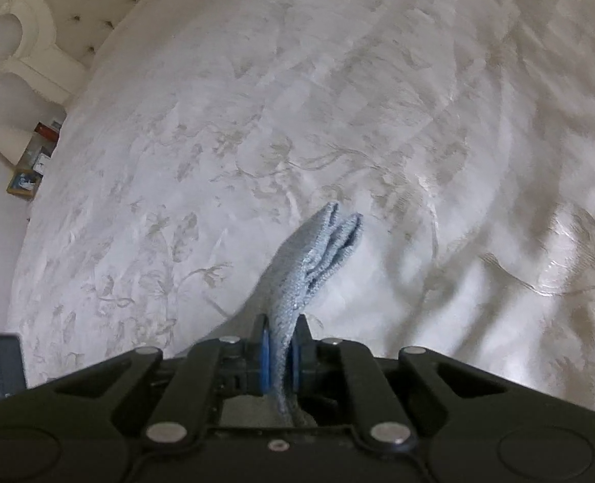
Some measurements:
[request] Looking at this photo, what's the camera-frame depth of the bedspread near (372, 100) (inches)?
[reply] 12.3 inches.
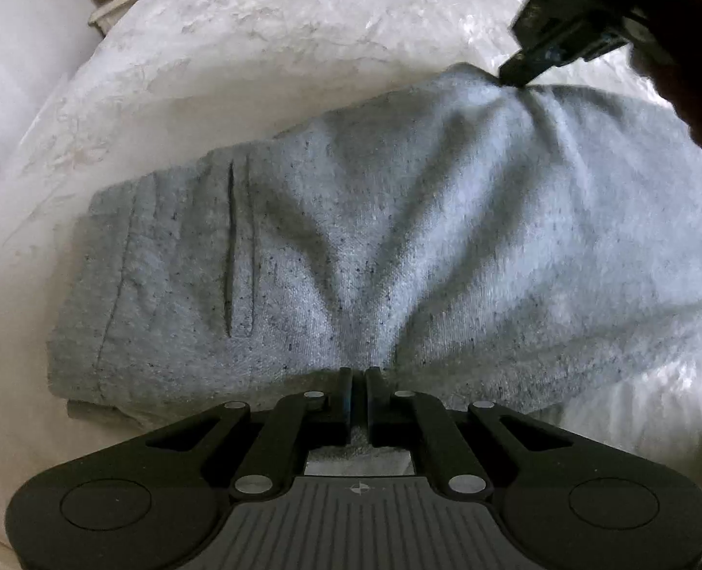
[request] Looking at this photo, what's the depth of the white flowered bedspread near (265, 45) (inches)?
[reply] 11.4 inches.
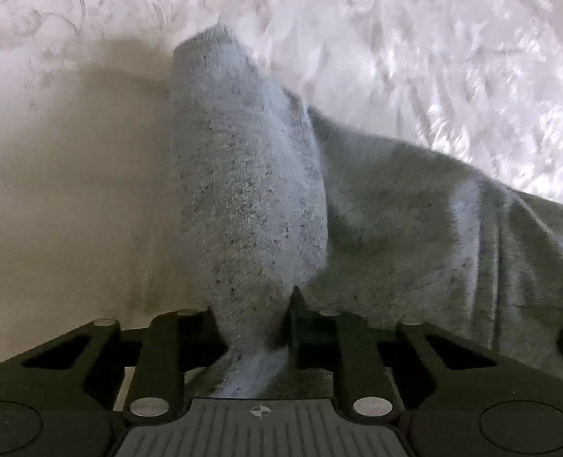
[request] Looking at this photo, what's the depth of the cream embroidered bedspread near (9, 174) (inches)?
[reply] 6.2 inches.
